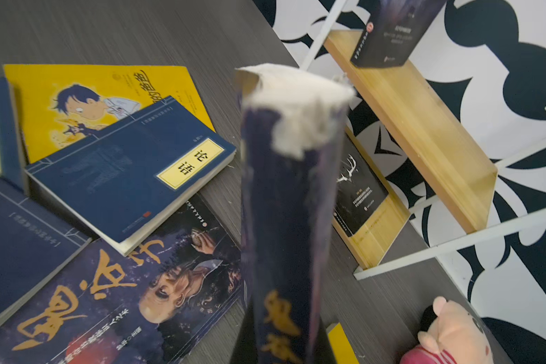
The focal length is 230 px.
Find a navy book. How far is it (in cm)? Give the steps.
Location: (121, 177)
Edge pixels: (74, 213), (188, 110)
Size in pixels = √((188 - 74)² + (213 - 110)²) = 154 px
Actual size ≈ 18.4 cm
Distance from the camera = focal length · actual size / size in pixels = 230 · 18.4 / 154 = 27.5 cm
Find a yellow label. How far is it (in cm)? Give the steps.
Location: (202, 154)
Edge pixels: (165, 183), (216, 143)
Size in pixels = √((216 - 165)² + (183 - 143)²) = 65 px
Actual size ≈ 8.8 cm
Distance from the camera = focal length · actual size / size in pixels = 230 · 8.8 / 65 = 31.1 cm
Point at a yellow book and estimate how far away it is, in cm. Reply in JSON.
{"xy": [69, 99], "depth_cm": 29.6}
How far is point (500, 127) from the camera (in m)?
0.43
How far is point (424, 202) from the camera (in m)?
0.56
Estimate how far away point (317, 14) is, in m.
0.58
